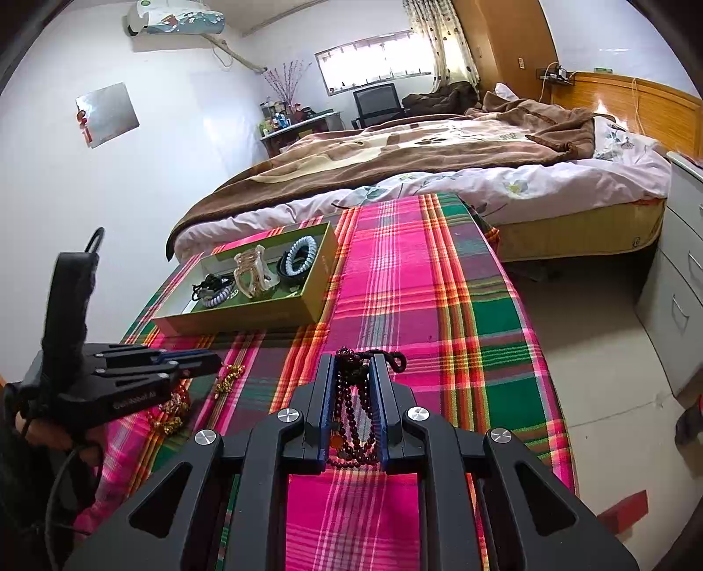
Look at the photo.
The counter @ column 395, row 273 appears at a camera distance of twenty-eight centimetres.
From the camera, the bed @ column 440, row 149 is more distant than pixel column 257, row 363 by fifty-eight centimetres.
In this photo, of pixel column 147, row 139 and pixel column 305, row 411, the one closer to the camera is pixel column 305, row 411.
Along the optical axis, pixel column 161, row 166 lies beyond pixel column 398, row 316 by one hundred seven centimetres.
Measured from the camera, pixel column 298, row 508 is thirteen centimetres away.
